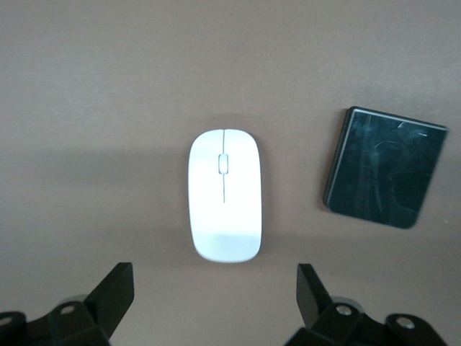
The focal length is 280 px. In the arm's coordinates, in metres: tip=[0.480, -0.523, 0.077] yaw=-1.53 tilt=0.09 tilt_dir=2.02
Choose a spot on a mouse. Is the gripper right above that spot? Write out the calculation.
Mouse: at (224, 194)
Going straight down, the gripper lands at: (226, 243)
Offset right in the image ≈ 0.000 m
Offset up in the image ≈ 0.041 m
Image right, in the arm's axes = (cos(yaw), sin(yaw)) = (cos(-1.53), sin(-1.53)) = (0.041, -0.999)
Image up, in the arm's axes = (-sin(yaw), cos(yaw)) = (0.999, 0.041)
Move = offset right × image right + offset up × image up = 0.000 × (0.041, -0.999) + 0.041 × (0.999, 0.041) = (0.041, 0.002) m
Target = tip + move = (0.480, -0.523) + (0.041, 0.002) = (0.521, -0.521) m
Distance to move = √(0.041² + 0.002²) = 0.041 m
Lined up (within 0.02 m)? 0.041 ≥ 0.02, so no
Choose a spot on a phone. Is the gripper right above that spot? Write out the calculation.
Phone: at (383, 168)
Going straight down, the gripper lands at: (226, 243)
Offset right in the image ≈ 0.123 m
Offset up in the image ≈ 0.059 m
Image right, in the arm's axes = (cos(yaw), sin(yaw)) = (cos(-1.53), sin(-1.53)) = (0.041, -0.999)
Image up, in the arm's axes = (-sin(yaw), cos(yaw)) = (0.999, 0.041)
Move = offset right × image right + offset up × image up = 0.123 × (0.041, -0.999) + 0.059 × (0.999, 0.041) = (0.064, -0.120) m
Target = tip + move = (0.480, -0.523) + (0.064, -0.120) = (0.544, -0.643) m
Distance to move = √(0.064² + (-0.120)²) = 0.136 m
Lined up (within 0.02 m)? 0.136 ≥ 0.02, so no
